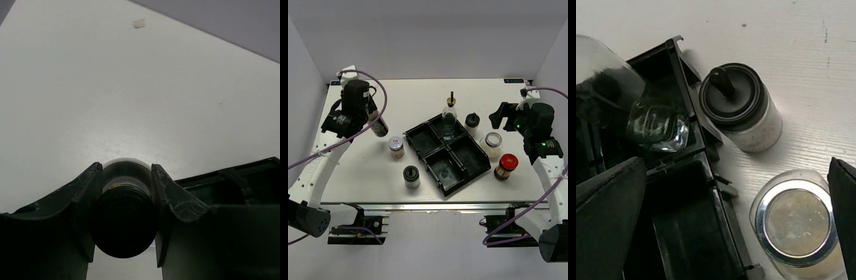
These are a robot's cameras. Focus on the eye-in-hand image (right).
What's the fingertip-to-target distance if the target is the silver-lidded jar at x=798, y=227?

142 millimetres

